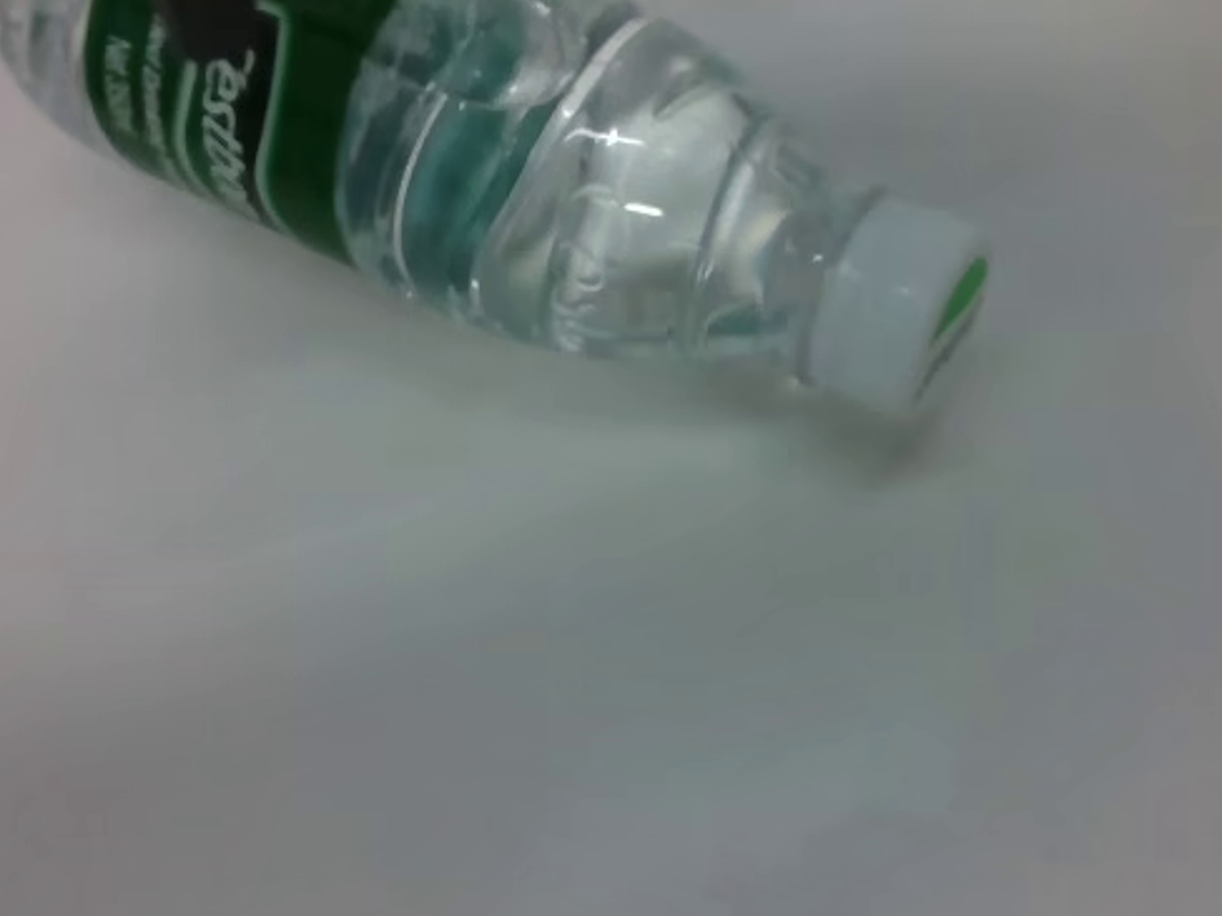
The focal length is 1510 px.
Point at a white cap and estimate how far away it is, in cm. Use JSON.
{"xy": [904, 287], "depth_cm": 22.6}
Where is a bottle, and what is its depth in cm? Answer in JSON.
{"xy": [447, 111], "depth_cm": 23.7}
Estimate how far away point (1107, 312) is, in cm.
26.6
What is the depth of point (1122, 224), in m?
0.27
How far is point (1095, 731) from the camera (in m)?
0.23
